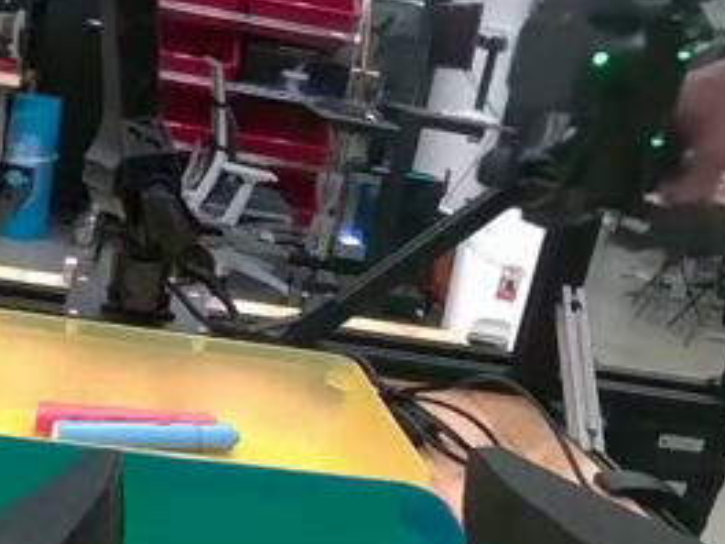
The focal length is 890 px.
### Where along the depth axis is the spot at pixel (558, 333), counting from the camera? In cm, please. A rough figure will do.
82 cm

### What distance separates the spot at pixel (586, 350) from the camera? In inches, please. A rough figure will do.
31 in

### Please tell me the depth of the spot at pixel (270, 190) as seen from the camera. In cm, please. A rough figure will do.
367 cm

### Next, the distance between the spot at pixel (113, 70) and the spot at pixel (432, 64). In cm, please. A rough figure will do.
349 cm

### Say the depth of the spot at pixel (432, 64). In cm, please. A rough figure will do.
405 cm

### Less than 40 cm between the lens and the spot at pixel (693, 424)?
no

